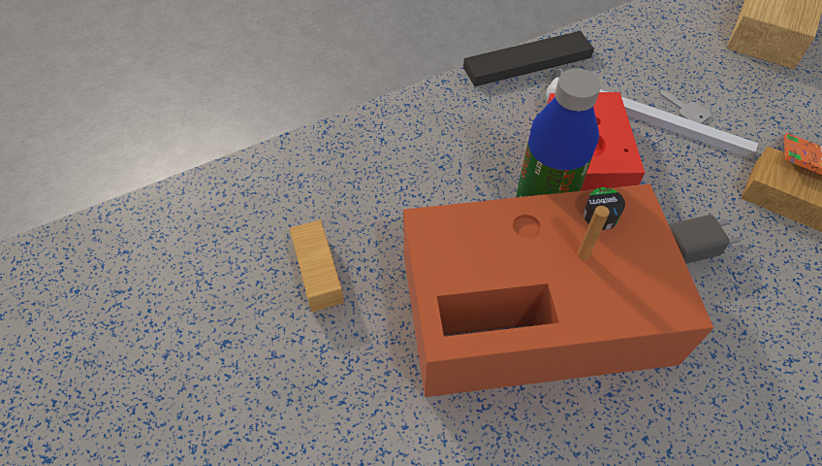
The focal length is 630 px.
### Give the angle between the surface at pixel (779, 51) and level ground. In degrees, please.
90

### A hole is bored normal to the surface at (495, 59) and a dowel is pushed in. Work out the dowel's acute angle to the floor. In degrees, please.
90

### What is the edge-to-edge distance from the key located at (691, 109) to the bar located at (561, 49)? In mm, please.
85

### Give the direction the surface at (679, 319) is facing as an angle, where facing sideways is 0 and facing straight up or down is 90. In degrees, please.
90

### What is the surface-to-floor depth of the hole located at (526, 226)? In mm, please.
4

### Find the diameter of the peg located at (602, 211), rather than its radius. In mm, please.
9

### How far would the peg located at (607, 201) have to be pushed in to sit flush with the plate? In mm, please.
19

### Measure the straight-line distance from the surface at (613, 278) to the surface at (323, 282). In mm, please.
225

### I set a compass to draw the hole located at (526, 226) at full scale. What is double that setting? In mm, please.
22

